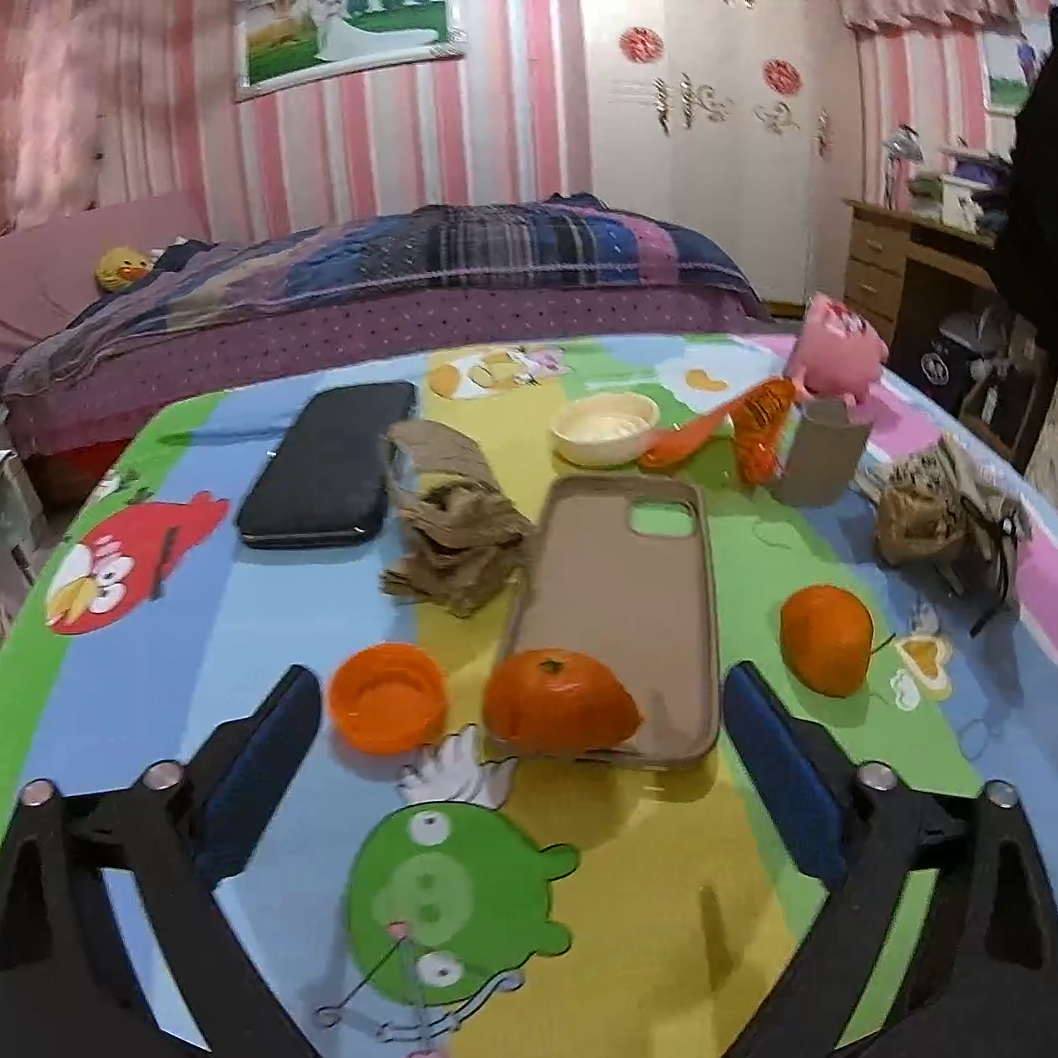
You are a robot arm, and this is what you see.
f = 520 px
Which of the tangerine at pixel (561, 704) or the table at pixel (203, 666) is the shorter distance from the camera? the tangerine
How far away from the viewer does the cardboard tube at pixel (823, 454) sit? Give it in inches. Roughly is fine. 9 inches
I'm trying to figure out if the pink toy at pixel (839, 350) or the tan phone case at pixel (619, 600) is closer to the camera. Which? the tan phone case
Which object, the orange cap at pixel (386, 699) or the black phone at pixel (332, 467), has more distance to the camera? the black phone
